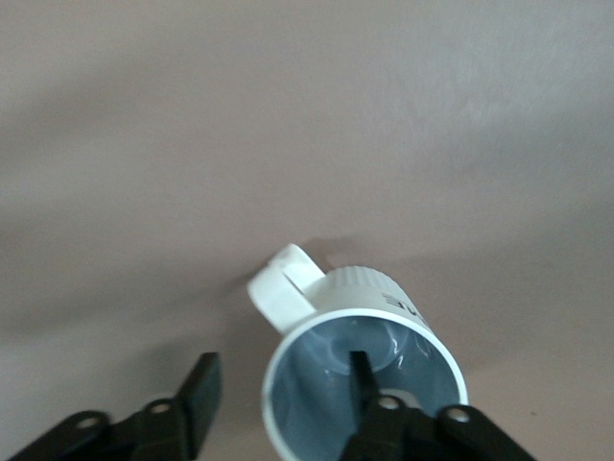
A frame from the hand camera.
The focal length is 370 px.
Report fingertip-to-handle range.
3.5 centimetres
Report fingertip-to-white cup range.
4.0 centimetres
